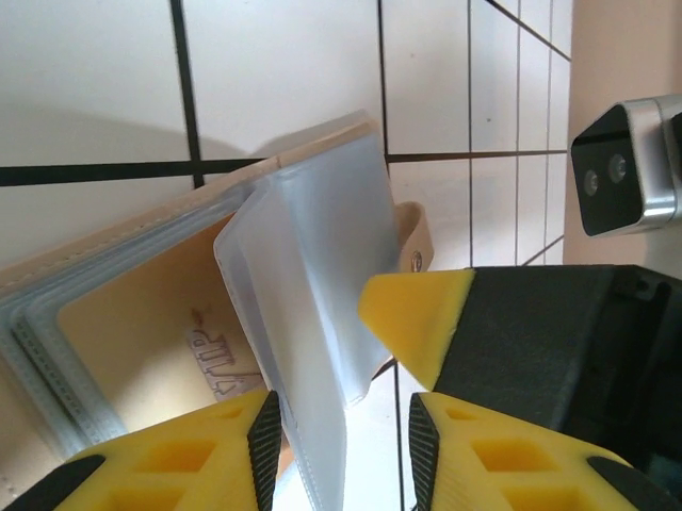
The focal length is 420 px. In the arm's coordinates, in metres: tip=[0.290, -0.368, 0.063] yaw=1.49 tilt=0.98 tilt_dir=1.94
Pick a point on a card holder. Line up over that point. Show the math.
Card holder: pixel (124, 340)
Where the gripper would land: (220, 369)
Gap right in the picture ~ -0.025 m
Gap up in the picture ~ 0.014 m
Picture right, in the arm's axes = (cos(yaw), sin(yaw)) = (cos(1.49), sin(1.49)) = (0.081, 0.997)
Picture up, in the arm's axes = (-sin(yaw), cos(yaw)) = (-0.997, 0.081)
Move = gap right * picture right + gap up * picture up = -0.025 * (0.081, 0.997) + 0.014 * (-0.997, 0.081) = (-0.016, -0.024) m
New position = tip + move = (0.290, -0.368) + (-0.016, -0.024) = (0.274, -0.392) m
Distance to move = sqrt((-0.016)**2 + (-0.024)**2) = 0.029 m
Already lined up (within 0.02 m)? 0.029 >= 0.02, so no
